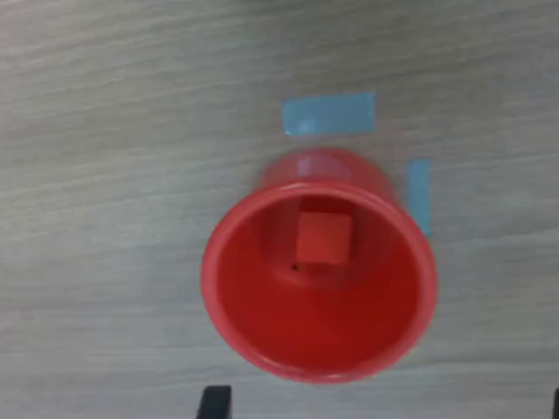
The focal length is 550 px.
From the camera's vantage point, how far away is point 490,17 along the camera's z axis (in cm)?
24.0

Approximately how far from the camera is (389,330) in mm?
236

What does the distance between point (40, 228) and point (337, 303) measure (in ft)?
0.559

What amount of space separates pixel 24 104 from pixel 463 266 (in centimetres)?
24.1

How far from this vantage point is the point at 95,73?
26.9 cm

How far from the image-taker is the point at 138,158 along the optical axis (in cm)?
28.5

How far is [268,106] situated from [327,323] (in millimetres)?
110

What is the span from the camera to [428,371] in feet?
1.054

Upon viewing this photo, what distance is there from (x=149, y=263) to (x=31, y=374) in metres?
0.123

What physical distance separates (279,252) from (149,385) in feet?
0.437

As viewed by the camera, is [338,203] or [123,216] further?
[123,216]

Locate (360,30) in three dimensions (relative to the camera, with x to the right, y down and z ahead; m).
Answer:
(0.036, -0.080, 0.248)

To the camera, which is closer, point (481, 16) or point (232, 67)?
point (481, 16)

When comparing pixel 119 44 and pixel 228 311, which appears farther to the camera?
pixel 119 44

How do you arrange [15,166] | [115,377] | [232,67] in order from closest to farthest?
[232,67] → [15,166] → [115,377]

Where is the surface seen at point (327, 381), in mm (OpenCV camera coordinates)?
(21, 74, 237)

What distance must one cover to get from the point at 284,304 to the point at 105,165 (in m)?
0.119

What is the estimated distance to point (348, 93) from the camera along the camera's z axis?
0.853 ft

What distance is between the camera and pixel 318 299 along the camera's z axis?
0.950ft

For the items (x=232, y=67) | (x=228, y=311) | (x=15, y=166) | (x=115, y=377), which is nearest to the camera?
(x=228, y=311)

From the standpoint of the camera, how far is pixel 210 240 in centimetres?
21.7

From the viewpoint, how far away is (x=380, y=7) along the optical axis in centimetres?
24.3

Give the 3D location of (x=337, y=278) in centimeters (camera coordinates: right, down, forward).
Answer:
(3.1, 3.7, 29.4)
